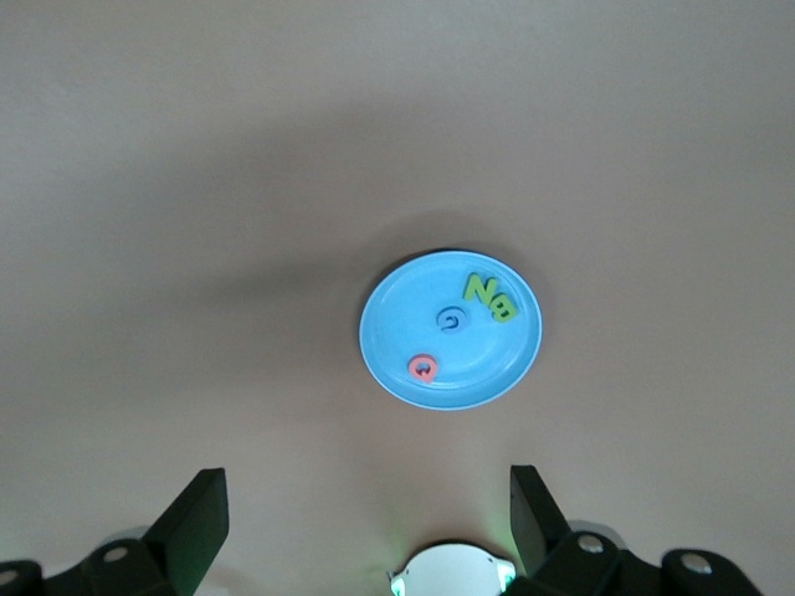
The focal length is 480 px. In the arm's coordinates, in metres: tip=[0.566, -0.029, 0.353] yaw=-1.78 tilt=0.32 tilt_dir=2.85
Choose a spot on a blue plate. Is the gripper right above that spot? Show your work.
Blue plate: at (451, 323)
Spot straight below the gripper: (394, 209)
Error right in the image ≈ 0.061 m
Error up in the image ≈ -0.128 m
Image right, in the arm's axes = (cos(yaw), sin(yaw)) = (cos(-1.78), sin(-1.78)) = (-0.208, -0.978)
Image up, in the arm's axes = (-sin(yaw), cos(yaw)) = (0.978, -0.208)
Move = error right * image right + error up * image up = 0.061 * (-0.208, -0.978) + (-0.128) * (0.978, -0.208) = (-0.138, -0.033) m
New position = tip + move = (0.566, -0.029) + (-0.138, -0.033) = (0.428, -0.062) m
Distance to move = sqrt((-0.138)^2 + (-0.033)^2) = 0.142 m
Lined up (within 0.02 m)? 0.142 >= 0.02, so no
